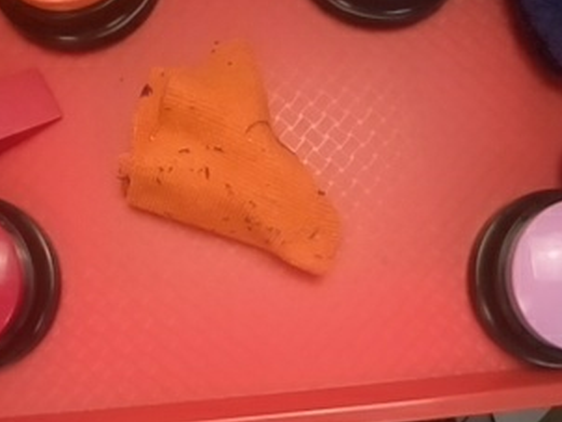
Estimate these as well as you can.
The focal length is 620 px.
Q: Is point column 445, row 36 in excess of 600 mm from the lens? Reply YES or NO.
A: NO.
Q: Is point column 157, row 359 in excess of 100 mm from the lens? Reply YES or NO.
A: YES.
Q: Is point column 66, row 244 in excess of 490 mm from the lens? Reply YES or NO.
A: NO.
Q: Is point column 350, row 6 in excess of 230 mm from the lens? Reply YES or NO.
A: YES.
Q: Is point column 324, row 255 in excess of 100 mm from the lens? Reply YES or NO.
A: YES.
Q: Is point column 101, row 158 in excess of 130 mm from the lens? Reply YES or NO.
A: YES.
